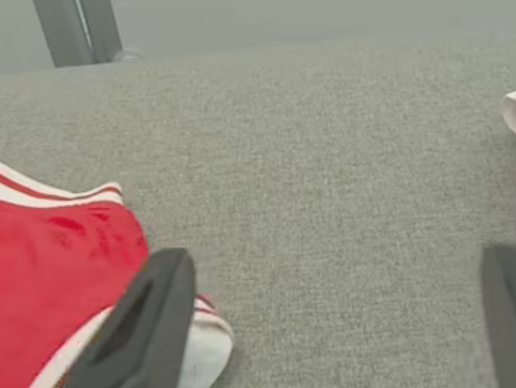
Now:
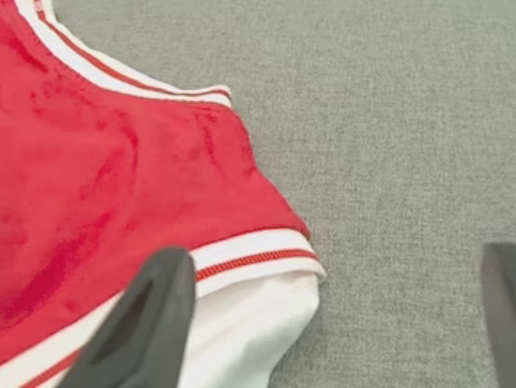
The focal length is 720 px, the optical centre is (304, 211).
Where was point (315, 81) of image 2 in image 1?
[206, 164]
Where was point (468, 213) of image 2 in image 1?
[357, 275]
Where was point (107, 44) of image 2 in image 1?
[0, 152]
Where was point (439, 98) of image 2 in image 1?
[324, 166]
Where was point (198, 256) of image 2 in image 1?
hidden
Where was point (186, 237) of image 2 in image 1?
hidden
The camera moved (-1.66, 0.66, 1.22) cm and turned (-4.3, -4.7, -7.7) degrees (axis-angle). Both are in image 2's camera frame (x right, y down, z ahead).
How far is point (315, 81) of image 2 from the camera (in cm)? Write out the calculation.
Same point in image 1: (206, 164)
Lens distortion: small
Corrected for the turn = (206, 164) rotated by (4.3, 4.7, 7.7) degrees = (276, 101)
Disparity in x = 276 − 315 = -39 px
Pixels from centre = 276 − 304 = -28 px
Depth = (focal length × move right − pixels from centre × move ahead) / disparity = (720 × (-1.66) − (-28) × 1.22) / (-39) = (-1195.2 − (-34.16)) / (-39) = -1161.04 / (-39) = 29.8 cm
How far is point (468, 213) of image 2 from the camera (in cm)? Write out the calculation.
Same point in image 1: (357, 275)
Lens distortion: small
Corrected for the turn = (357, 275) rotated by (4.3, 4.7, 7.7) degrees = (411, 232)
Disparity in x = 411 − 468 = -57 px
Pixels from centre = 411 − 304 = 107 px
Depth = (focal length × move right − pixels from centre × move ahead) / disparity = (720 × (-1.66) − 107 × 1.22) / (-57) = (-1195.2 − 130.54) / (-57) = -1325.74 / (-57) = 23.3 cm
